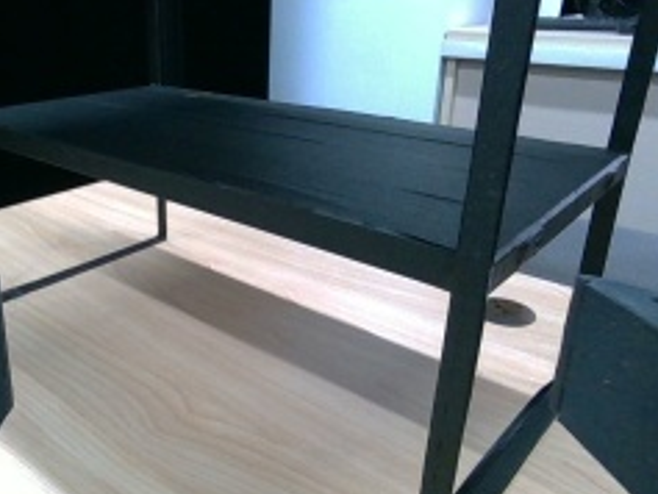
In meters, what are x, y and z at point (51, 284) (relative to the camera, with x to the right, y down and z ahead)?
(-0.198, 0.027, 0.406)

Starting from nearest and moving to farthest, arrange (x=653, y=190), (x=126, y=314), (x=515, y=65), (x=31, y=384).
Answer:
(x=515, y=65), (x=31, y=384), (x=126, y=314), (x=653, y=190)

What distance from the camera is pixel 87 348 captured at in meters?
0.33

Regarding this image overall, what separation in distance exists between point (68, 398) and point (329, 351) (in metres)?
0.15

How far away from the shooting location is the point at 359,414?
0.30 metres

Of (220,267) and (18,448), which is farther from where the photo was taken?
(220,267)

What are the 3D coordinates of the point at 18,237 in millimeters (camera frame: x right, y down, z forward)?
(-266, -9, 482)

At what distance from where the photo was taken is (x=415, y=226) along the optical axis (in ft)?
0.61

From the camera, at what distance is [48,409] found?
28.1 centimetres

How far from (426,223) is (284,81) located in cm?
150.4

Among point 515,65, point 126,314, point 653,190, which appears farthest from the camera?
point 653,190

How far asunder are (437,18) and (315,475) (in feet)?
4.26

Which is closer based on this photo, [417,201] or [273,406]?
[417,201]

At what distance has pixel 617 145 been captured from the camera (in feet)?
0.94

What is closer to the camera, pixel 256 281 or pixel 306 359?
pixel 306 359

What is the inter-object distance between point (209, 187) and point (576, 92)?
53.93 inches

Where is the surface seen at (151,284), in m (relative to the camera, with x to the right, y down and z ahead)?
(-0.127, 0.027, 0.420)

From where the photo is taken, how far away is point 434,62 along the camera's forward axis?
4.651ft

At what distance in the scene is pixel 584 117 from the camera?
1.43 metres

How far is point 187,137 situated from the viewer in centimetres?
28.4

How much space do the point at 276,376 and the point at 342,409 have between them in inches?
1.68

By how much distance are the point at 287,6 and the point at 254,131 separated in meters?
1.38

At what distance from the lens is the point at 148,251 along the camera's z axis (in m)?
0.47
